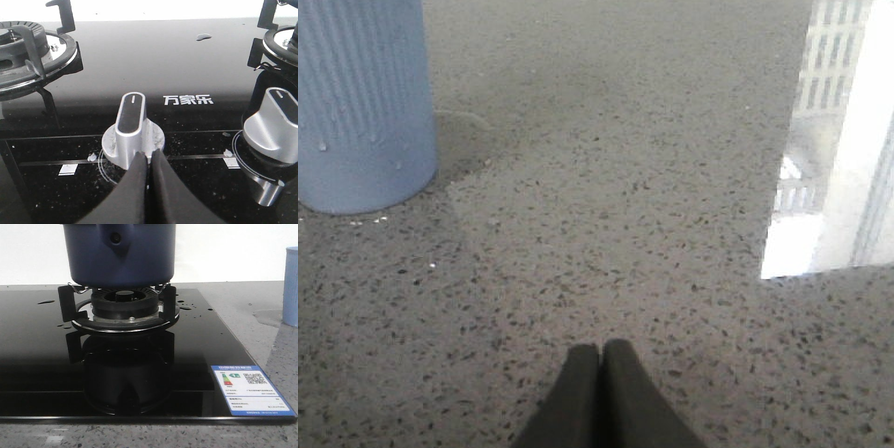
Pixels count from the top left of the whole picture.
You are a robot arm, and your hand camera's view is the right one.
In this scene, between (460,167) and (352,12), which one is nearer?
(352,12)

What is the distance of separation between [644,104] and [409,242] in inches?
5.87

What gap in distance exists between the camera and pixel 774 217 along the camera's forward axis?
21.5cm

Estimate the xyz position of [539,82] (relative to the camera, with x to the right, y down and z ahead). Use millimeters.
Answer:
(-33, -81, 327)

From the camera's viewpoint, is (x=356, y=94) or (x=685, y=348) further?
(x=356, y=94)

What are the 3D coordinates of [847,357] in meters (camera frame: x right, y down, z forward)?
(0.071, 0.038, 0.159)

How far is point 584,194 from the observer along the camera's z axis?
0.231m

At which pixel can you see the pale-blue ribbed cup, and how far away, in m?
[340,82], 0.188 m

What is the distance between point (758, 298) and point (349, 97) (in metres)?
0.150

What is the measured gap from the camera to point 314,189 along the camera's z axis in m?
0.217

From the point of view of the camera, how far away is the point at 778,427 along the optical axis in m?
0.142

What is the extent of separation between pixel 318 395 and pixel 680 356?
0.100 metres

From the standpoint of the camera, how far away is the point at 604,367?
0.330ft

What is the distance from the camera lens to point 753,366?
15.8cm

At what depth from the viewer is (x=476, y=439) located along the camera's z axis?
142mm

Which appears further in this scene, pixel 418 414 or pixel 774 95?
pixel 774 95

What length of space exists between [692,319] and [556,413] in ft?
0.325

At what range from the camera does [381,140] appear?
20.9 centimetres
